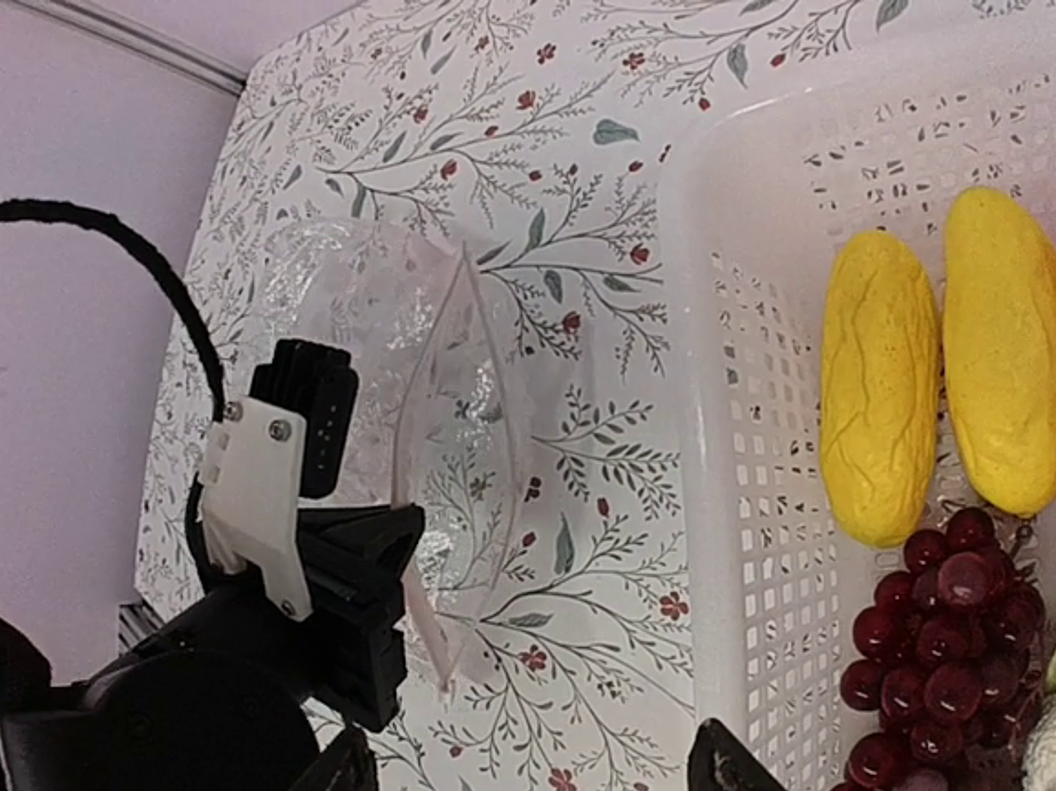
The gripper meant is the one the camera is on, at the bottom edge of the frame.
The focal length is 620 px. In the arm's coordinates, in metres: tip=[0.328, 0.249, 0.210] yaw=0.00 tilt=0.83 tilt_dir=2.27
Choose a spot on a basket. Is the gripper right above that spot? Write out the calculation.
Basket: pixel (881, 136)
Going straight down, the gripper lands at: (717, 651)
Offset right in the image ≈ 0.072 m
Offset up in the image ≈ 0.172 m
Image right, in the arm's axes = (cos(yaw), sin(yaw)) = (cos(0.00), sin(0.00)) = (1.000, 0.000)
Image up, in the arm's axes = (-sin(yaw), cos(yaw)) = (0.000, 1.000)
Move = offset right * image right + offset up * image up = 0.072 * (1.000, 0.000) + 0.172 * (0.000, 1.000) = (0.072, 0.172) m
New position = tip + move = (0.328, 0.249) + (0.072, 0.172) = (0.400, 0.421) m
Distance to move = sqrt(0.072^2 + 0.172^2) = 0.186 m
Lined up (within 0.02 m)? 0.186 >= 0.02, so no
